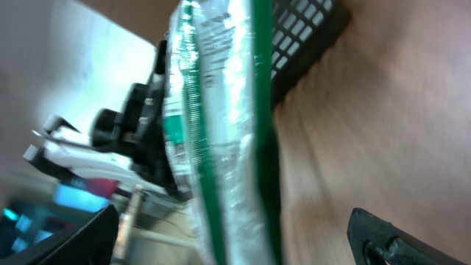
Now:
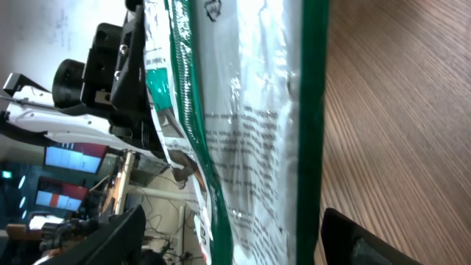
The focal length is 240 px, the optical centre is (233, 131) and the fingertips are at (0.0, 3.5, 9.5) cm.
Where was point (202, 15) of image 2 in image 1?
[203, 83]
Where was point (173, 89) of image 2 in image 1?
[184, 129]
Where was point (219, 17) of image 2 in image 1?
[213, 84]
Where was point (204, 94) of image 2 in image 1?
[205, 133]
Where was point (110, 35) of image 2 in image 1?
[141, 92]
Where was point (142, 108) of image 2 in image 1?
[158, 146]
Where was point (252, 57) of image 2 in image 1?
[232, 109]
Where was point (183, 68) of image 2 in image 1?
[192, 115]
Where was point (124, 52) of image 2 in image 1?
[149, 104]
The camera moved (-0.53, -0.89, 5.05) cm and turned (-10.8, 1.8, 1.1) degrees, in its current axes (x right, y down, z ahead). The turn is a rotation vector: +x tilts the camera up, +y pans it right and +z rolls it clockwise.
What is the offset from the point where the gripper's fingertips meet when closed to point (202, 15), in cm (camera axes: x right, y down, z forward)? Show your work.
Same point in image 1: (203, 83)
Lens distortion: too large to triangulate
Depth by eye ≈ 9.0 cm
Right of the camera = (x - centre x) · depth / focal length = (202 - 233) · 9.0 / 240 = -1.2 cm
Down from the camera = (y - centre y) · depth / focal length = (15 - 131) · 9.0 / 240 = -4.3 cm
From the fingertips = (right, down, depth) - fingertips = (-1.2, -4.3, 9.0) - (0.0, 3.5, 9.5) = (-1.2, -7.8, -0.5) cm
If I closed now, would that point be between the fingertips? no
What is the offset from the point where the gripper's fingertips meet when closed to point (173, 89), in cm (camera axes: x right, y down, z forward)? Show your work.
Same point in image 1: (184, 129)
Lens distortion: too large to triangulate
Depth by eye ≈ 11.5 cm
Right of the camera = (x - centre x) · depth / focal length = (173 - 233) · 11.5 / 240 = -2.9 cm
Down from the camera = (y - centre y) · depth / focal length = (89 - 131) · 11.5 / 240 = -2.0 cm
From the fingertips = (right, down, depth) - fingertips = (-2.9, -2.0, 11.5) - (0.0, 3.5, 9.5) = (-2.9, -5.5, 2.0) cm
If I closed now, would that point be between the fingertips? no
